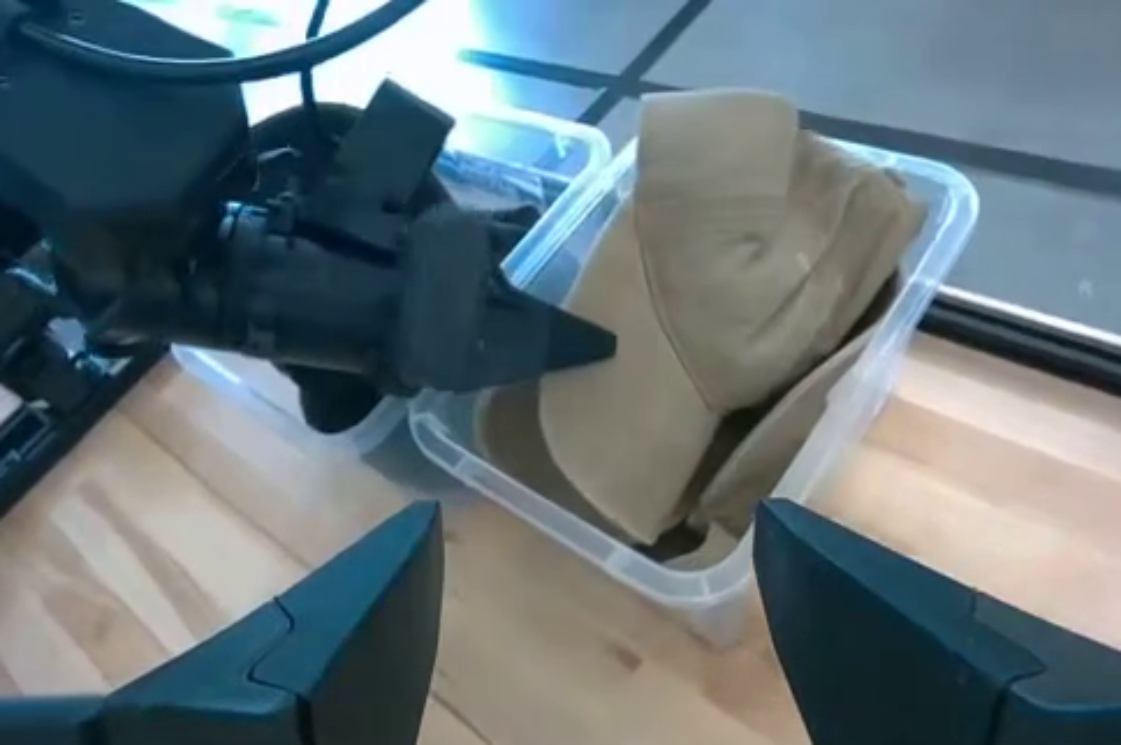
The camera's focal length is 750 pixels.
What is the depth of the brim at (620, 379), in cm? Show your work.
Real span ~ 6.9 cm
Endpoints: (540, 412), (677, 357)
Span in pixels = sqrt((677 - 540)**2 + (412 - 357)**2) = 148 px
Depth = focal length * real span / span in pixels = 750 * 6.9 / 148 = 35.0 cm
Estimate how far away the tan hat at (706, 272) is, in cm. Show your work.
Real span ~ 18.5 cm
Endpoints: (561, 473), (808, 132)
Span in pixels = sqrt((808 - 561)**2 + (473 - 132)**2) = 421 px
Depth = focal length * real span / span in pixels = 750 * 18.5 / 421 = 33.0 cm
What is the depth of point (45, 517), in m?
0.632
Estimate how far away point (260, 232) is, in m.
0.266
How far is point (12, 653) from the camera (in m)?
0.561
